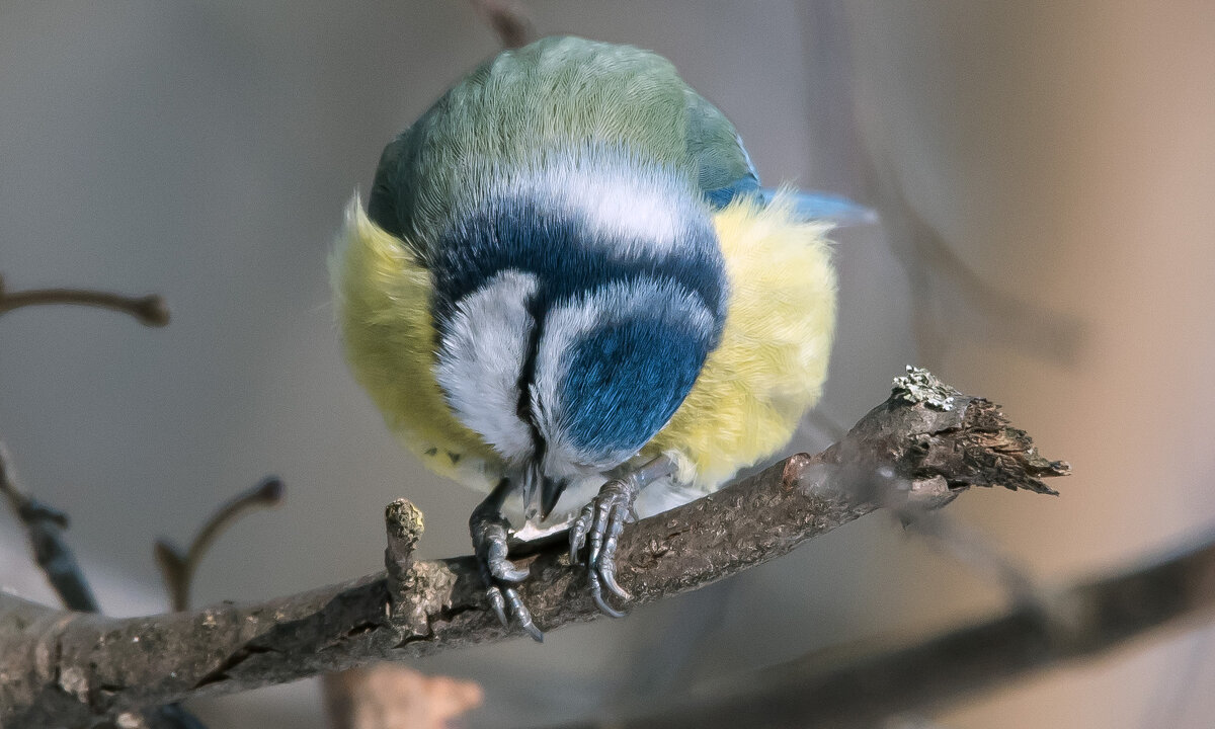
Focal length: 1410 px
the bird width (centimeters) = 5.9
